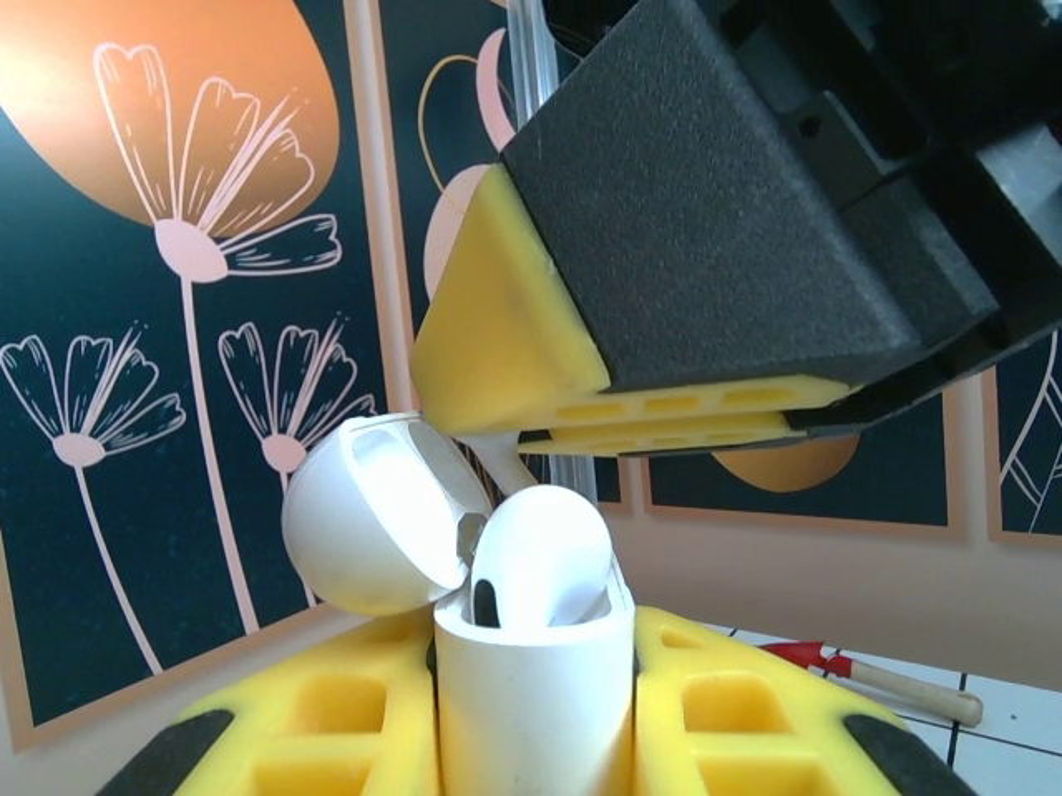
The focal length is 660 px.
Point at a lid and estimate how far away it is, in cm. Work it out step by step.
Position in the image: (385, 514)
Endpoints: (333, 433), (432, 601)
Size in the image = √((432 - 333)² + (601 - 433)²) = 195 px
True size ≈ 2.2 cm
Depth = focal length · true size / size in the image = 660 · 2.2 / 195 = 7.4 cm
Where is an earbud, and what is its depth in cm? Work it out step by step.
Position in the image: (543, 554)
Endpoints: (475, 557), (611, 557)
Size in the image = 611 - 475 = 136 px
True size ≈ 1.6 cm
Depth = focal length · true size / size in the image = 660 · 1.6 / 136 = 7.8 cm
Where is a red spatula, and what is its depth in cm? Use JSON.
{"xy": [941, 700], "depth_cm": 49.8}
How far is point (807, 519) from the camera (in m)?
0.69
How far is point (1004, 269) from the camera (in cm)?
8.0
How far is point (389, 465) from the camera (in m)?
0.08
